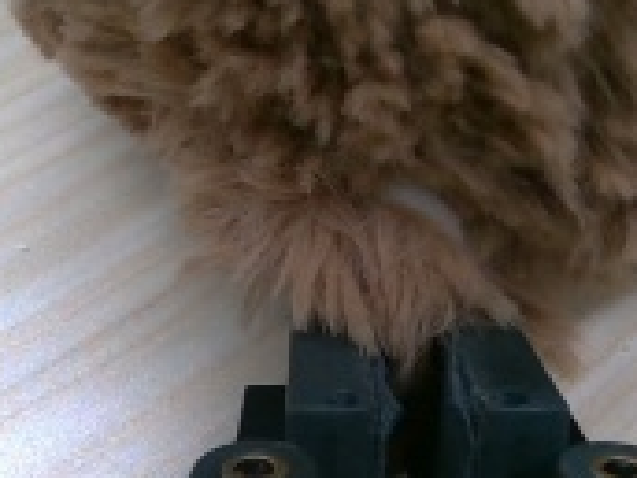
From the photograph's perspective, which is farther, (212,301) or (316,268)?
(212,301)

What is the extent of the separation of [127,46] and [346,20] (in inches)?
1.16

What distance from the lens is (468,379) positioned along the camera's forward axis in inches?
3.07

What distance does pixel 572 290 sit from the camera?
0.360 feet

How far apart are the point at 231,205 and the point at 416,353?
27 millimetres

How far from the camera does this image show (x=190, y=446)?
0.11 meters

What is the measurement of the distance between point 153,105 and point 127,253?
4.2 cm

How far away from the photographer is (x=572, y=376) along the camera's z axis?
0.372 ft

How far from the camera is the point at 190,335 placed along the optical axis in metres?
0.12

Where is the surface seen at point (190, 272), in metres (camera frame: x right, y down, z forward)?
(-0.020, 0.006, 0.128)

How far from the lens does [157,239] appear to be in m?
0.13

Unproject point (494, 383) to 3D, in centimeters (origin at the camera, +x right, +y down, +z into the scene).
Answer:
(1.7, 1.4, 7.7)

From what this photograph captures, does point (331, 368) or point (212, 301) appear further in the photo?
point (212, 301)

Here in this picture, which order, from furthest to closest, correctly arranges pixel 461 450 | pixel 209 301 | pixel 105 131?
pixel 105 131
pixel 209 301
pixel 461 450

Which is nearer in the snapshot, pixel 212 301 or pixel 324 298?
pixel 324 298

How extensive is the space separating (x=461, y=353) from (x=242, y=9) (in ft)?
0.13

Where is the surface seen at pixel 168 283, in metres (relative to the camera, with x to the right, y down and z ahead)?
(-0.024, 0.007, 0.127)

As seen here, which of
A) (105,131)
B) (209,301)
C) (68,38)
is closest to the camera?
(68,38)

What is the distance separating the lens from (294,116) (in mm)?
84

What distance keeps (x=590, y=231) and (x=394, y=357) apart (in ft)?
0.09

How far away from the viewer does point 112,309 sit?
124mm

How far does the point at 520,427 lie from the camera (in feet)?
0.24
